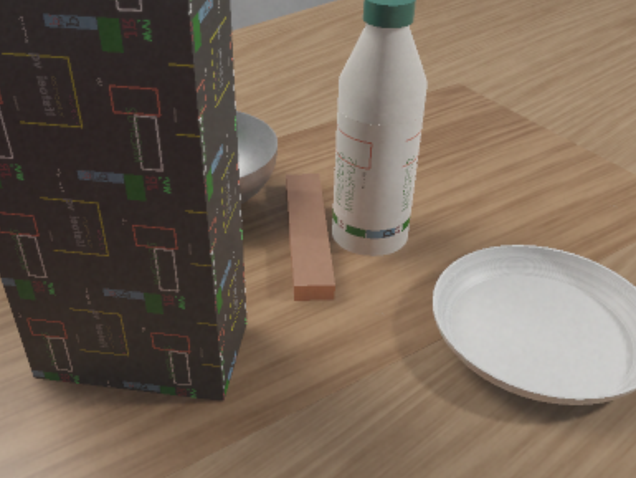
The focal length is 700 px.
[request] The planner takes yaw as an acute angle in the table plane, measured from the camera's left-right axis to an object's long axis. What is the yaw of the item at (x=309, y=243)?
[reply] ~86°
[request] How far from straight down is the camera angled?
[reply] ~53°
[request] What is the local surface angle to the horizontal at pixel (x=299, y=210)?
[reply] ~0°
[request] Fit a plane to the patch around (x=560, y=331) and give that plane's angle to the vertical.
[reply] ~90°
